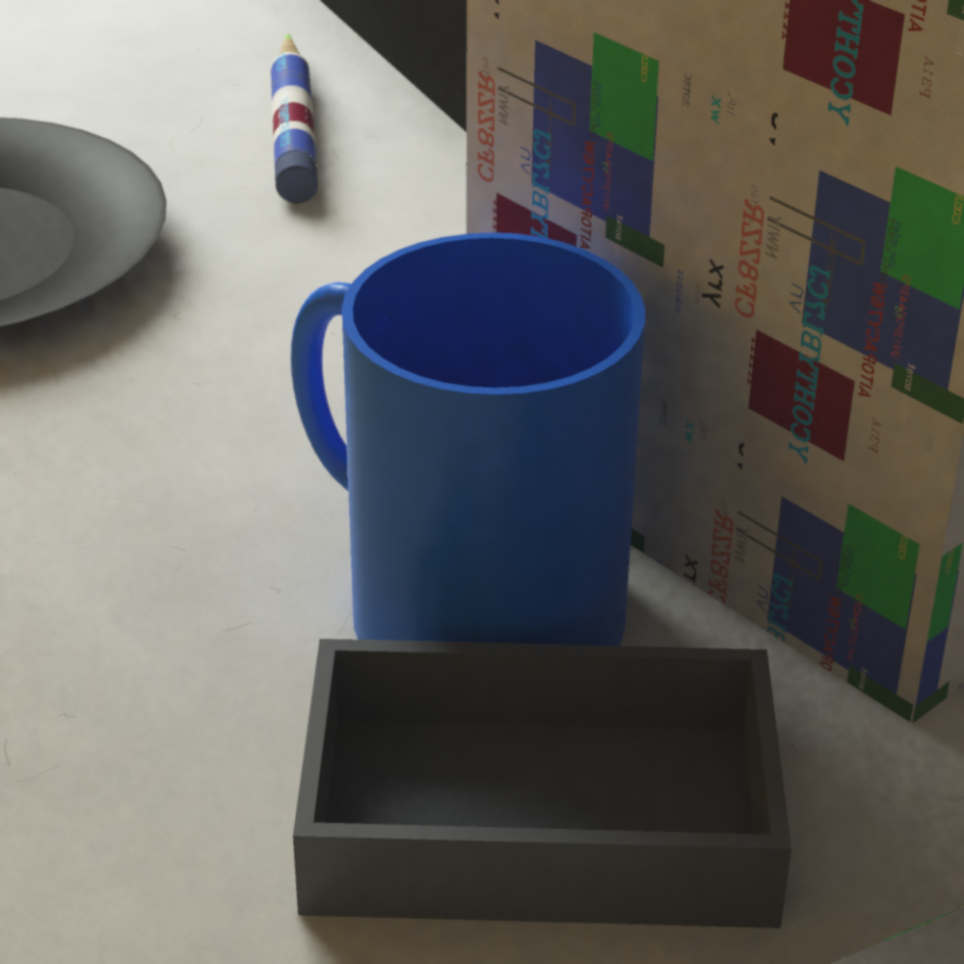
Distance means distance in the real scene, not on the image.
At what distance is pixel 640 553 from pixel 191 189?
0.292 meters

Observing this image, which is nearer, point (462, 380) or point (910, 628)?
point (910, 628)

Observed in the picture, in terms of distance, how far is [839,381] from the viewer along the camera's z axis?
577 mm

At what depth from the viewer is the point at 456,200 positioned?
0.860 m

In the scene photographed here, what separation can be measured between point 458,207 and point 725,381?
269 mm

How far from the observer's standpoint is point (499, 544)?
0.582 metres

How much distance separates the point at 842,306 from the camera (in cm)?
56.5

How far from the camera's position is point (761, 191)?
57.0 cm

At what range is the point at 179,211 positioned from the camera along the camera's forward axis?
85.1cm

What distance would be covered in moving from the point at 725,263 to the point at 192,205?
1.068 feet

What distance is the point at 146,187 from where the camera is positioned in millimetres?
835

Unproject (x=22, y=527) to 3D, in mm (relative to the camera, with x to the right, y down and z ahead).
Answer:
(-149, 15, 685)

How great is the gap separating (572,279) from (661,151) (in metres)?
0.048

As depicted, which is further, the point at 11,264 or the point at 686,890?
the point at 11,264

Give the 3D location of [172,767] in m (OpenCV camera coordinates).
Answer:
(-0.087, 0.081, 0.597)

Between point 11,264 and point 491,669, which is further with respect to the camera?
point 11,264

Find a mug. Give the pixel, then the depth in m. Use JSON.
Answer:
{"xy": [476, 464], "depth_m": 0.566}

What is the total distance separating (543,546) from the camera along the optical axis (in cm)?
58.6
